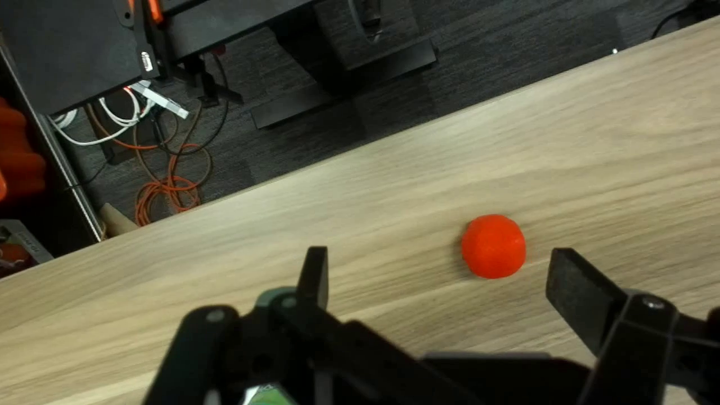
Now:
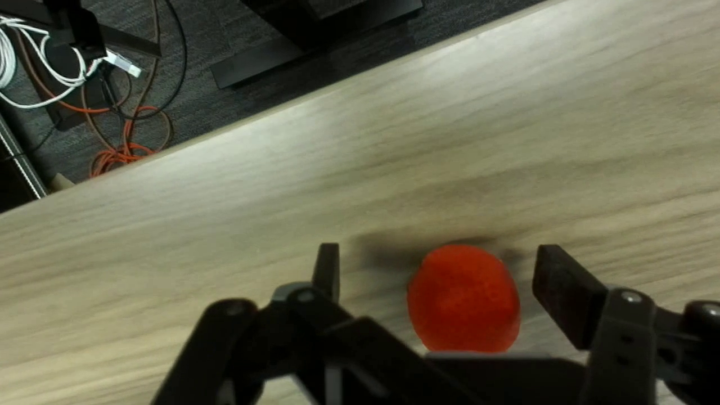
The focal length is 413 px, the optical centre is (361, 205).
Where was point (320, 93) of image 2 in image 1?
[407, 131]
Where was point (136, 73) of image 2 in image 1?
[184, 115]
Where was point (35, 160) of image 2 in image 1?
[88, 190]
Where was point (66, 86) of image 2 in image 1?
[121, 126]
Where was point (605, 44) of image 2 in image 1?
[565, 106]
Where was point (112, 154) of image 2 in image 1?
[157, 185]
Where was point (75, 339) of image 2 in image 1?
[246, 281]
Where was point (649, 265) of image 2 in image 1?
[598, 230]
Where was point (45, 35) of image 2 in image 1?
hidden
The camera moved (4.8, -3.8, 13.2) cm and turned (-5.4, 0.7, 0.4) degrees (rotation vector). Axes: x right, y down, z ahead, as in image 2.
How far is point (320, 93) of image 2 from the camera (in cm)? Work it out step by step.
Match in image 1: (407, 131)
Lens distortion: small
Without the rotation = (407, 131) rotated by (5.4, -0.7, -0.4) degrees = (402, 90)
Parallax in x = 402 - 320 = 82 px
Pixels from centre = 402 - 361 = 41 px
Depth = (focal length * move right - pixels from centre * move ahead) / parallax = (413 * 4.8 - 41 * 13.2) / 82 = (1982.4 - 541.2) / 82 = 1441.2 / 82 = 17.6 cm
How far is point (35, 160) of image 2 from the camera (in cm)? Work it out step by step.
Match in image 1: (88, 190)
Lens distortion: small
Without the rotation = (88, 190) rotated by (5.4, -0.7, -0.4) degrees = (78, 152)
Parallax in x = 78 - 35 = 43 px
Pixels from centre = 78 - 361 = -283 px
Depth = (focal length * move right - pixels from centre * move ahead) / parallax = (413 * 4.8 - (-283) * 13.2) / 43 = (1982.4 - (-3735.6)) / 43 = 5718 / 43 = 133.0 cm
